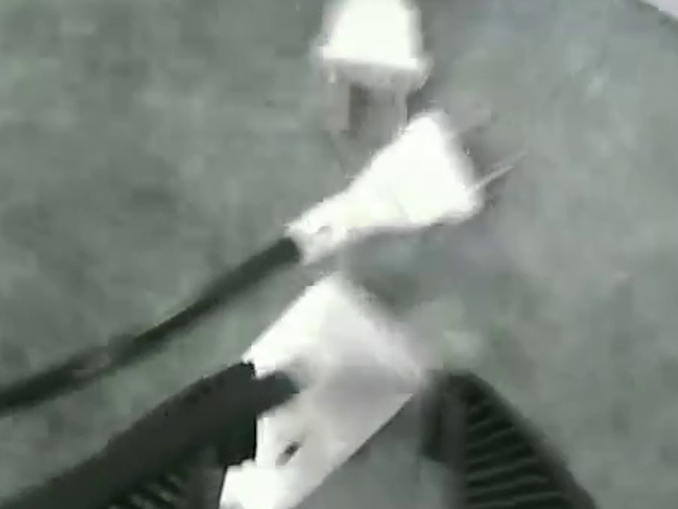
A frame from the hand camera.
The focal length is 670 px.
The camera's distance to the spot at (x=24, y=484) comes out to 156 mm.
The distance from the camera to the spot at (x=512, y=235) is 153 mm.
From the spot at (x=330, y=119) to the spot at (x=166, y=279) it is 54 mm.
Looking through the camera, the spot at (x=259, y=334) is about 155 mm away.
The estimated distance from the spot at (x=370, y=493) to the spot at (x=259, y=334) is 44 mm.
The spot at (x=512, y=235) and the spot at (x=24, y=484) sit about 127 mm from each other.
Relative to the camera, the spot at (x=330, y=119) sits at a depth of 159 mm.
